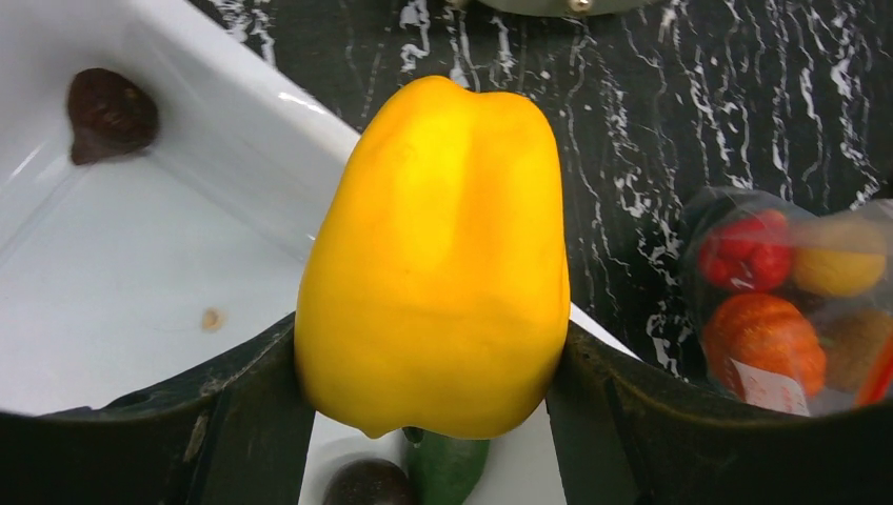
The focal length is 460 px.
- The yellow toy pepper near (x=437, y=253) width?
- roughly 0.06 m
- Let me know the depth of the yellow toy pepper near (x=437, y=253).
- It's about 0.10 m away.
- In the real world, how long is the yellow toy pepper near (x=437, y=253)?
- around 0.08 m
